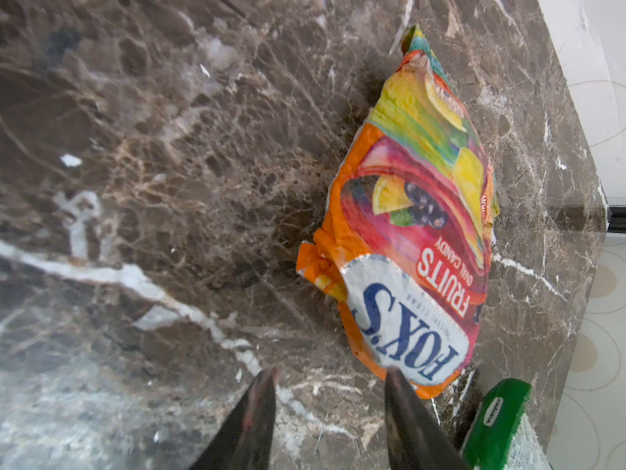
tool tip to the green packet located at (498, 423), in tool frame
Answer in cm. Right 12.6 cm, then down 11.7 cm, then forward 5.0 cm
